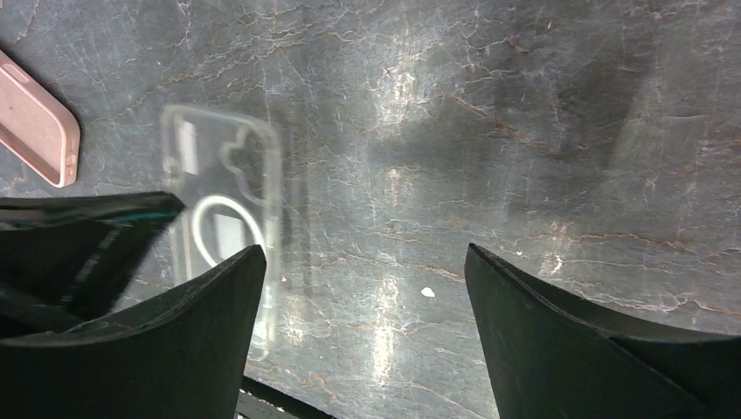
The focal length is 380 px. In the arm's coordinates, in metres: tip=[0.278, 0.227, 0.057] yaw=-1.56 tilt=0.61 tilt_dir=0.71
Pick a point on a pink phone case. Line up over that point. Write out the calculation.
Pink phone case: pixel (39, 128)
Where the gripper would land: (404, 208)
Gap right in the picture ~ -0.292 m
Gap up in the picture ~ 0.017 m
Picture right, in the arm's axes = (cos(yaw), sin(yaw)) = (cos(-1.56), sin(-1.56)) = (0.011, -1.000)
Picture up, in the arm's axes = (-sin(yaw), cos(yaw)) = (1.000, 0.011)
Move = gap right * picture right + gap up * picture up = -0.292 * (0.011, -1.000) + 0.017 * (1.000, 0.011) = (0.014, 0.292) m
Target = tip + move = (0.278, 0.227) + (0.014, 0.292) = (0.292, 0.519) m
Length of the move = sqrt(0.014**2 + 0.292**2) = 0.292 m
Lined up before moving (within 0.02 m)? 0.292 >= 0.02, so no
